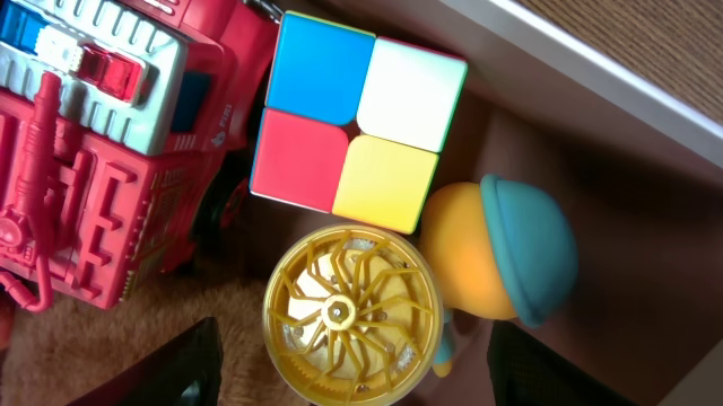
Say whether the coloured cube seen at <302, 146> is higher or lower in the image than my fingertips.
higher
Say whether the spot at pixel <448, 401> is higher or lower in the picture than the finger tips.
lower
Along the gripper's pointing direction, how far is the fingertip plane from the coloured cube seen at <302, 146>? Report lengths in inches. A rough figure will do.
1 in
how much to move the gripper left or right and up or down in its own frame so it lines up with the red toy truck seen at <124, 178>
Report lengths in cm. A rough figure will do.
left 6 cm, up 4 cm
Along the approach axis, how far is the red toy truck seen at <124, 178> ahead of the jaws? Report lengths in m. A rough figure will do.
0.01 m
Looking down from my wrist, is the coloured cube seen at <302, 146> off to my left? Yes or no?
yes
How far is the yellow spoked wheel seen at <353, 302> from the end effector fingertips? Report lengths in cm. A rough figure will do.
1 cm
